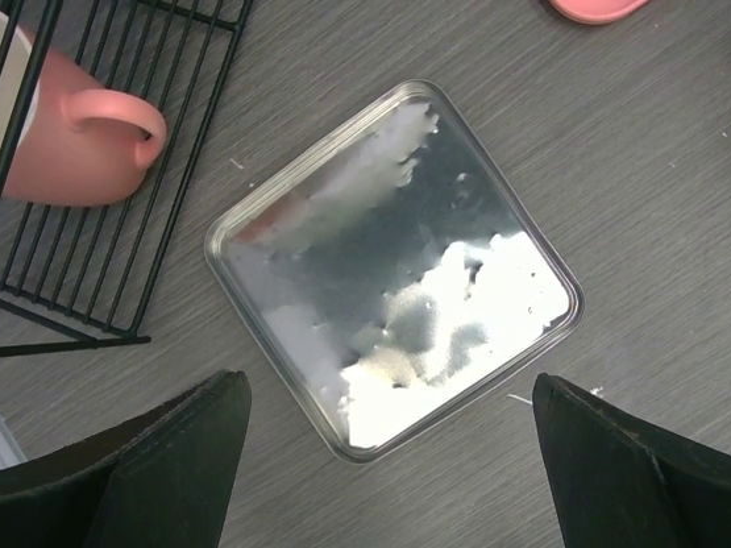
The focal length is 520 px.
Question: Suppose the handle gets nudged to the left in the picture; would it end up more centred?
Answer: no

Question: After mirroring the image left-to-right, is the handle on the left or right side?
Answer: right

